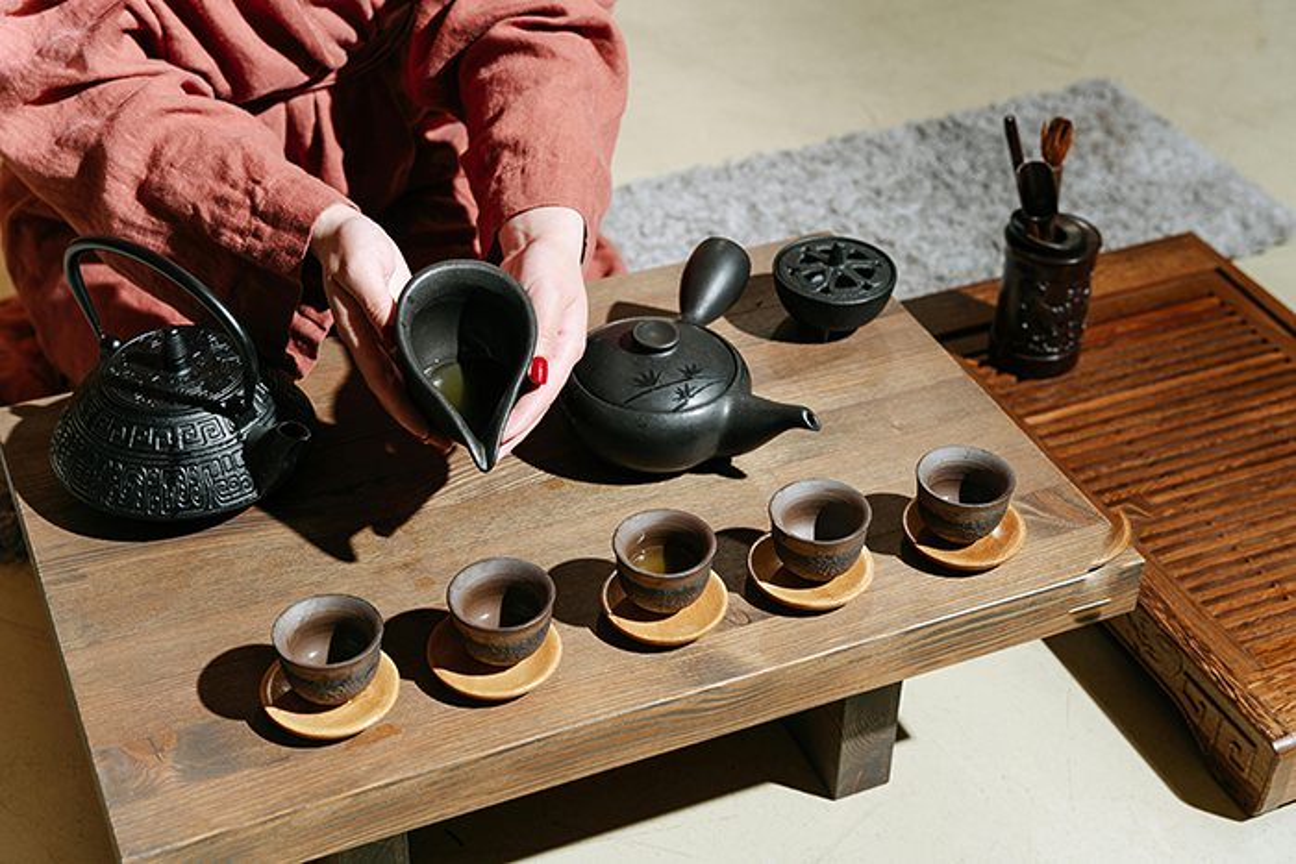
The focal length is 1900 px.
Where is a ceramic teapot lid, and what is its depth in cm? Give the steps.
Pixel: (656, 365)
Endpoints: (578, 363), (737, 367)
Size in pixels = √((737 - 578)² + (367 - 363)²) = 159 px
Physical size ≈ 10.2 cm
Depth = focal length · physical size / size in pixels = 1900 · 10.2 / 159 = 121.9 cm
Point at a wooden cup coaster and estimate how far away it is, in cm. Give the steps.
Pixel: (330, 715)
Endpoints: (265, 709), (395, 700)
Size in pixels = √((395 - 265)² + (709 - 700)²) = 130 px
Physical size ≈ 7.3 cm
Depth = focal length · physical size / size in pixels = 1900 · 7.3 / 130 = 106.7 cm
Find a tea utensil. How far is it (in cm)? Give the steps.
Pixel: (1037, 197)
Endpoints: (1034, 160), (1045, 239)
Size in pixels = √((1045 - 1034)² + (239 - 160)²) = 80 px
Physical size ≈ 6.5 cm
Depth = focal length · physical size / size in pixels = 1900 · 6.5 / 80 = 154.4 cm
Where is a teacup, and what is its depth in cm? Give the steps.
Pixel: (328, 646)
Endpoints: (310, 700), (347, 594)
Size in pixels = √((347 - 310)² + (700 - 594)²) = 112 px
Physical size ≈ 6.4 cm
Depth = focal length · physical size / size in pixels = 1900 · 6.4 / 112 = 108.6 cm
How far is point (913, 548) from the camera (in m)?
1.183
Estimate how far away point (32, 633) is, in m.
1.469
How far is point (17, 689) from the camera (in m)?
1.420
